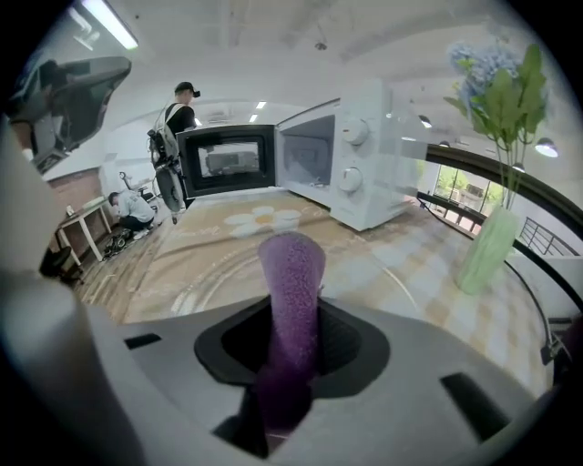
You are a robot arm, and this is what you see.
[request] What is the depth value of the microwave? Answer "unknown" if you can't see it.
[reply] 6.9 inches
[request] How much distance separates the camera from the surface at [177, 256]?
[reply] 6.8 inches
